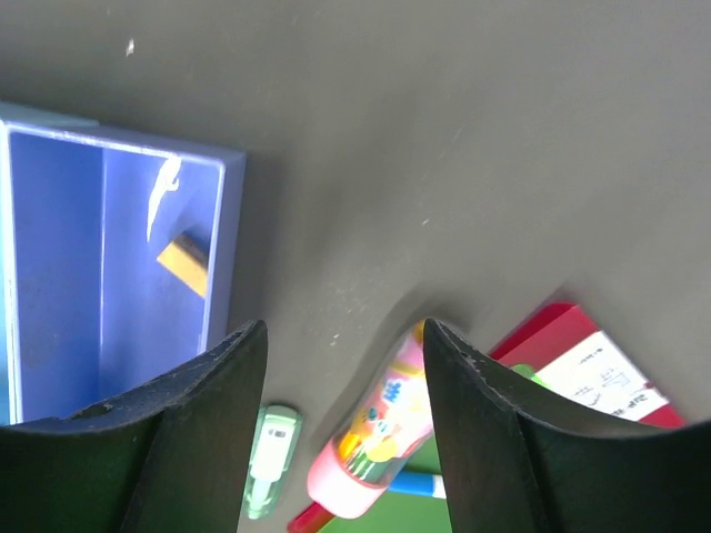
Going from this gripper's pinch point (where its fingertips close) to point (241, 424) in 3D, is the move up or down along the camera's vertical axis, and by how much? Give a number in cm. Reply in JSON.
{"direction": "down", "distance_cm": 2.0}

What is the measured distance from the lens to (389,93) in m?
0.21

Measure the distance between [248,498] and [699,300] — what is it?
12.06 inches

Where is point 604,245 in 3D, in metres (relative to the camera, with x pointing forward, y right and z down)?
(0.244, 0.141, -0.014)

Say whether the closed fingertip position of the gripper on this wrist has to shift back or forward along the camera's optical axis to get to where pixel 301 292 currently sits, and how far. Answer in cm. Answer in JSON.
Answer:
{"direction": "forward", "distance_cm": 9.8}

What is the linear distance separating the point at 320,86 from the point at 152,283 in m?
0.14

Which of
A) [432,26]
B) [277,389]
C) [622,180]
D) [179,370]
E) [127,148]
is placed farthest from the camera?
[277,389]

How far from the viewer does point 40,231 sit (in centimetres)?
17.2

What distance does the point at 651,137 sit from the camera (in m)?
0.23

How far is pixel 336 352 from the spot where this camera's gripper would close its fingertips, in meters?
0.12

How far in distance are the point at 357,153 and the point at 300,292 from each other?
0.271ft

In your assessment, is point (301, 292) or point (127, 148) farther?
point (301, 292)

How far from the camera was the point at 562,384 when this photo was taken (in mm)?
259

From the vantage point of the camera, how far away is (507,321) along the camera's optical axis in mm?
257

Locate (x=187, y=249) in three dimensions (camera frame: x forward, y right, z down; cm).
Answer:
(21.7, -8.4, -1.0)

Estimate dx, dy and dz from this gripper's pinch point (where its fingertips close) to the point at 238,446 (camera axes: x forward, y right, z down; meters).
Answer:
(-0.039, -0.026, 0.025)

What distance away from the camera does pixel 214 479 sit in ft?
0.30

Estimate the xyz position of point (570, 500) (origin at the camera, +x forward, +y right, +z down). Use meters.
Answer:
(0.057, 0.028, 0.030)

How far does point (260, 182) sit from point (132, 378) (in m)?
0.14

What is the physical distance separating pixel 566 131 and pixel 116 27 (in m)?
0.23

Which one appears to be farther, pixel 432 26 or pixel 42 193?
pixel 432 26

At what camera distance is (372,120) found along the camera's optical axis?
0.22 meters

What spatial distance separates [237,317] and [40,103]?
0.14 m

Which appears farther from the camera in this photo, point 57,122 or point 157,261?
point 157,261

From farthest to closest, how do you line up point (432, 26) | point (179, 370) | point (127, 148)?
point (432, 26) > point (127, 148) > point (179, 370)

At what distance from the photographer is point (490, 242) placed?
0.24 meters

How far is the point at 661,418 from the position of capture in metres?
0.27
